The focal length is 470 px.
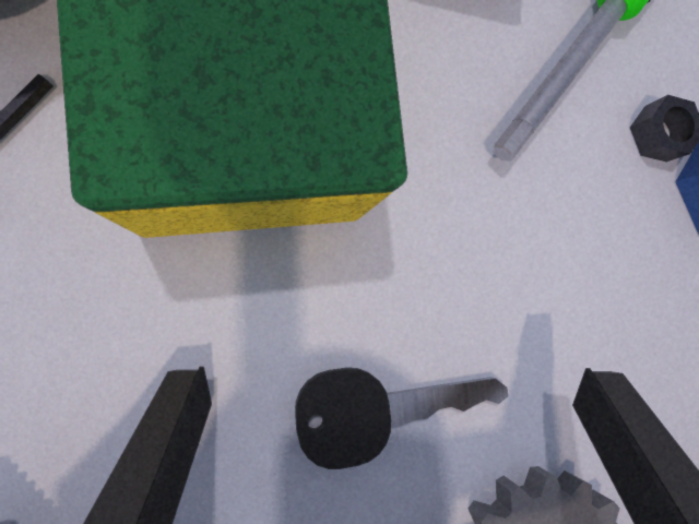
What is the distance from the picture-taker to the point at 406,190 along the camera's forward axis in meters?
0.126

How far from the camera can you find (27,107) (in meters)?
0.108

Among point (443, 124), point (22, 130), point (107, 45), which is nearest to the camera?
point (107, 45)

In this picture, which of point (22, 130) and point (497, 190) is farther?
point (497, 190)

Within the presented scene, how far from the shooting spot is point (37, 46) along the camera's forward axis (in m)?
0.111

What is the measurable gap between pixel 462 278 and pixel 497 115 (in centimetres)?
4.8

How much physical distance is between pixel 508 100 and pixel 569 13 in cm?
3.6

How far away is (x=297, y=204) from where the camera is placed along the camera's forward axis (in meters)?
0.090

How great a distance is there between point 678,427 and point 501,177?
0.091 m

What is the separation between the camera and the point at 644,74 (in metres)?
0.144

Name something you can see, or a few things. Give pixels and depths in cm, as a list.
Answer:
- screwdriver (564, 74): 12.7 cm
- sponge (229, 111): 7.8 cm
- nut (676, 124): 14.1 cm
- key (372, 412): 11.6 cm

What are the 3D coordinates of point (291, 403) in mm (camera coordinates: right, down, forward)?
(-15, 35, 116)

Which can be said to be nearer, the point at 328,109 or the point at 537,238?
the point at 328,109

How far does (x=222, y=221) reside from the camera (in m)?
0.099

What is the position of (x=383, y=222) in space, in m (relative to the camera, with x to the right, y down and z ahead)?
(0.009, -0.011, 0.124)

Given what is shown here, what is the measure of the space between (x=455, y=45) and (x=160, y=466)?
0.417 ft

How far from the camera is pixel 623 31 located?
0.472ft

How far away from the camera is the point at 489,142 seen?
132 millimetres
